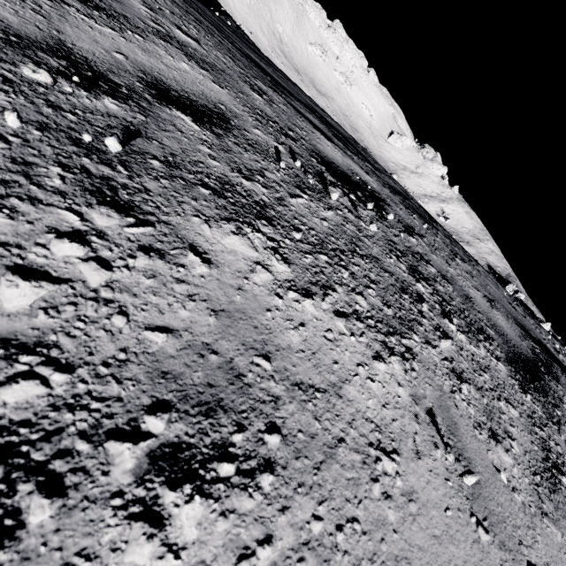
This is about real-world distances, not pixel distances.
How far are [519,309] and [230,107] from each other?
4.90 meters

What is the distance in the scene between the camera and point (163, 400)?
1.86ft

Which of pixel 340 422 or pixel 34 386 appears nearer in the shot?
pixel 34 386

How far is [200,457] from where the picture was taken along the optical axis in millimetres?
548

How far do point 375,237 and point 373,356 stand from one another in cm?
108

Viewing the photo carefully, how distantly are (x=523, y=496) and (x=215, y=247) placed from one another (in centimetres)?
150

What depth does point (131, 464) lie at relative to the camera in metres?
0.48

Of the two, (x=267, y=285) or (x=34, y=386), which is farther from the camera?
(x=267, y=285)

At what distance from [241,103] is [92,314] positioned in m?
1.74

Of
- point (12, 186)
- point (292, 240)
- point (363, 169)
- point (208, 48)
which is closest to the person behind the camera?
point (12, 186)

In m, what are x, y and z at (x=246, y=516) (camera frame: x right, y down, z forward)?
(-0.07, 0.44, 0.53)

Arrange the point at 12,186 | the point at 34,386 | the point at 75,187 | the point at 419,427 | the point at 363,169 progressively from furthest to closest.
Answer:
1. the point at 363,169
2. the point at 419,427
3. the point at 75,187
4. the point at 12,186
5. the point at 34,386

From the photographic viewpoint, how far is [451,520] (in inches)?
31.9

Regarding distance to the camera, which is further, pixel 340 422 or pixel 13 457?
pixel 340 422

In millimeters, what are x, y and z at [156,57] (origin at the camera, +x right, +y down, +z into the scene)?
(-648, -1162, 1455)

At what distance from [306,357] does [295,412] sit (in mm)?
171

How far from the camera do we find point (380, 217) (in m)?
2.31

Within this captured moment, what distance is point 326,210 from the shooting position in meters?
1.63

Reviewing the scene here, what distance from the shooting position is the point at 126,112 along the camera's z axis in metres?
1.04

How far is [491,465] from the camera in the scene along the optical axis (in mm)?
1084

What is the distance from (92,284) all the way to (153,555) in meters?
0.51

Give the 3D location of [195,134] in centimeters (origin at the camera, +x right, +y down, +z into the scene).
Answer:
(-38, -64, 123)

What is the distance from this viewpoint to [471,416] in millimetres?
1228
